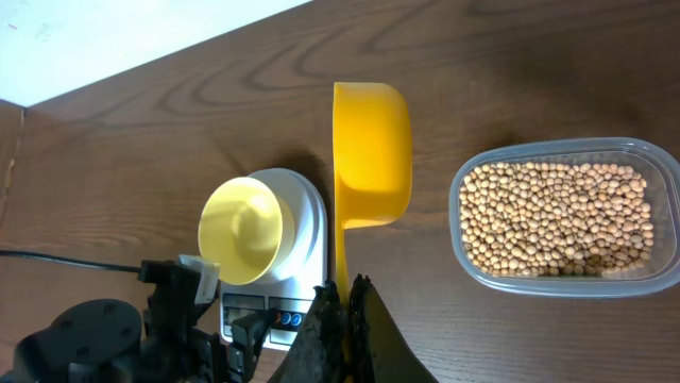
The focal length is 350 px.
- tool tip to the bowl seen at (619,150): 28.2 centimeters
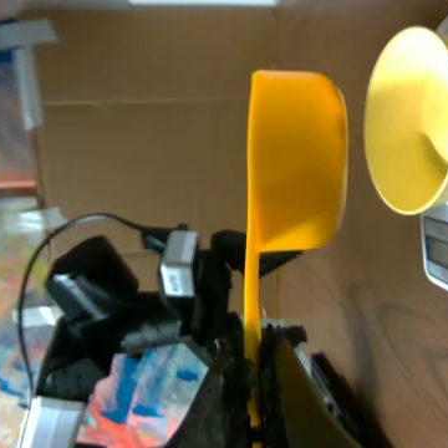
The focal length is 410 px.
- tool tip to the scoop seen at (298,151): 5.6 centimeters
